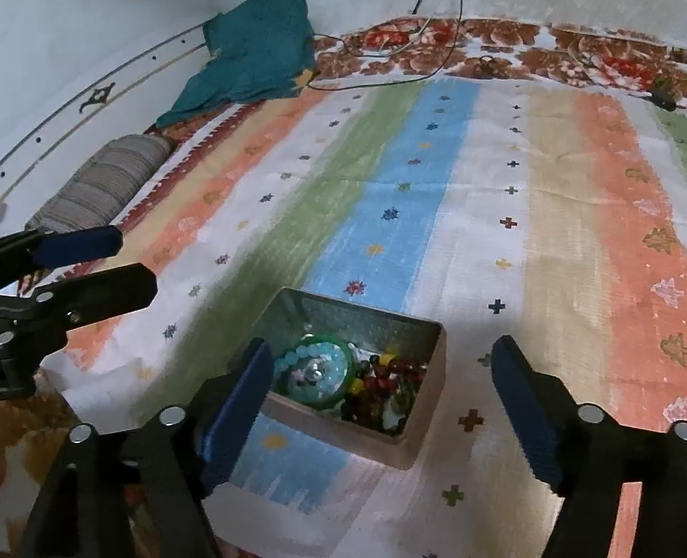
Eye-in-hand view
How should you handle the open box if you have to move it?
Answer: Grip it by its sides and keep it level so that nothing inside spills out.
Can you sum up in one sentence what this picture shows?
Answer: An open metal box of beads and bracelets sits on a colourful striped cloth, with dark gripper fingers in the foreground.
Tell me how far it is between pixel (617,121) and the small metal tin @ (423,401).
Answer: Approx. 61.6 cm.
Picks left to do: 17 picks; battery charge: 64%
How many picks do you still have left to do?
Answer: I have 17 picks left to do.
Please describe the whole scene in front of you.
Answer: I see a broad surface covered by a cloth with stripes of orange, green, blue, white and beige, dotted with small motifs. An open box holding beads and round bracelets is near my gripper fingers. Farther back there are a striped cushion, a crumpled teal fabric, some dark cable and a brown and red floral fabric.
